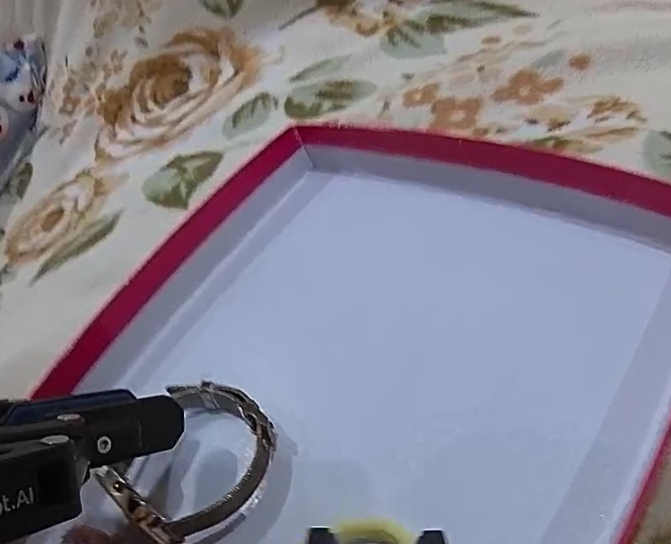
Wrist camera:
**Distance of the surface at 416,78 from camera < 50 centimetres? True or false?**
True

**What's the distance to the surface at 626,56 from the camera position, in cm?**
26.9 centimetres

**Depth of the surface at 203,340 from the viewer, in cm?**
23.1 centimetres

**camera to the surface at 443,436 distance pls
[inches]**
6.3 inches

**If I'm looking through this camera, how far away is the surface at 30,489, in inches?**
3.7 inches

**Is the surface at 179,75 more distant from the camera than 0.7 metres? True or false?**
False

